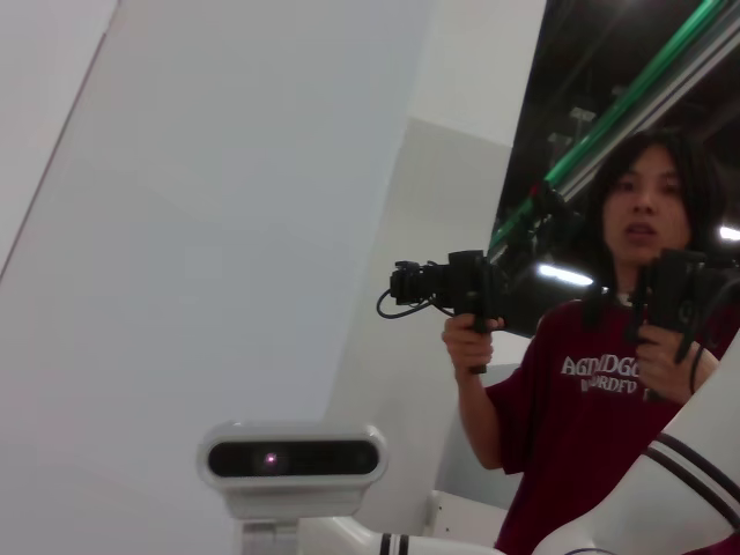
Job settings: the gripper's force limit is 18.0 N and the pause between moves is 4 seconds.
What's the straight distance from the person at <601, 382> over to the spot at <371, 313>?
0.93 meters.
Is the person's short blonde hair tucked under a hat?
No, the person's hair is long and dark, and there is no hat.
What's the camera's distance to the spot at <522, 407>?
1.20 meters.
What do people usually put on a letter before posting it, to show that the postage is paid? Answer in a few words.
A postage stamp
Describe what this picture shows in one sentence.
A person with long dark hair holds up two black hand-held devices beside white robot parts, with large pale panels behind a white camera unit in the foreground.
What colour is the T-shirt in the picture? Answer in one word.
Maroon
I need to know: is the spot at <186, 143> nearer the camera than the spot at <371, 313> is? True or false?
True.
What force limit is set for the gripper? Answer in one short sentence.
The gripper's force limit is 18.0 N.
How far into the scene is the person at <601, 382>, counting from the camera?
1.10 meters.
